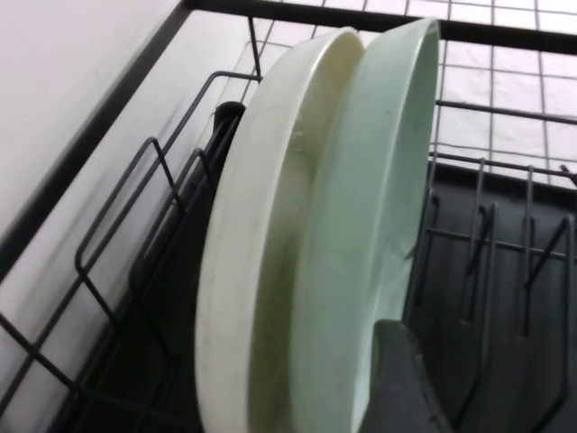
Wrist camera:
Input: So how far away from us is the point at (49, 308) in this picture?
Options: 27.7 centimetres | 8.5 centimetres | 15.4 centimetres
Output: 27.7 centimetres
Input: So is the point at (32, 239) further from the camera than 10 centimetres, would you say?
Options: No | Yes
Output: Yes
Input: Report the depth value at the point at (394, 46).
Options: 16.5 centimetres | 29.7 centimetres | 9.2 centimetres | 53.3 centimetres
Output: 16.5 centimetres
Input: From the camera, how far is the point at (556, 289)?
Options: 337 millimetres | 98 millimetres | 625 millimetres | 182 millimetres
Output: 337 millimetres
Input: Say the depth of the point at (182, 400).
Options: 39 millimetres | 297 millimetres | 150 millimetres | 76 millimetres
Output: 297 millimetres
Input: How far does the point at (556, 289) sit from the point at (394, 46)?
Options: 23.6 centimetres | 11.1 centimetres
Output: 23.6 centimetres
